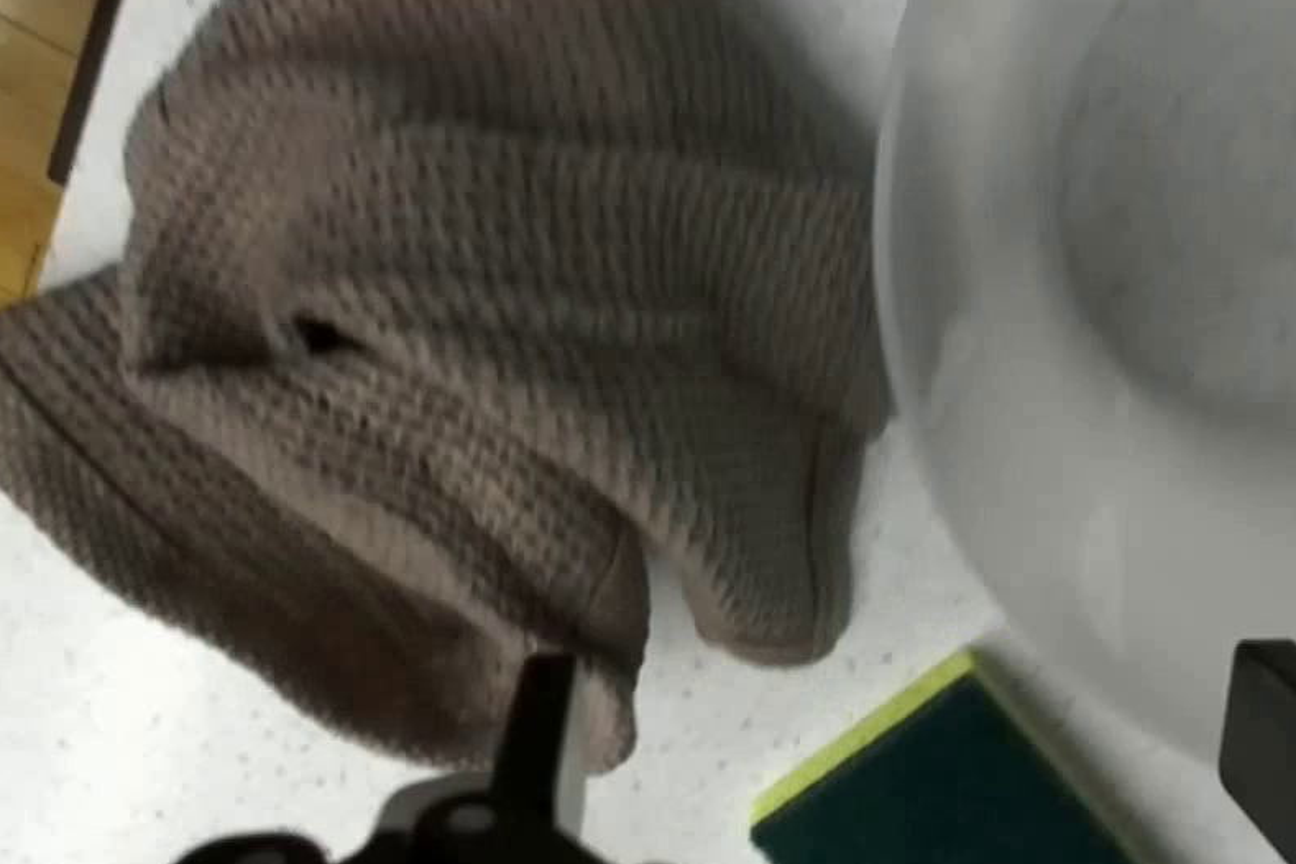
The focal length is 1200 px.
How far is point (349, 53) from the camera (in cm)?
22.1
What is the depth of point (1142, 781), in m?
0.304
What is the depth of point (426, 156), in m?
0.203
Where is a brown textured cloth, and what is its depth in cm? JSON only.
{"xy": [460, 357], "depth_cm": 19.4}
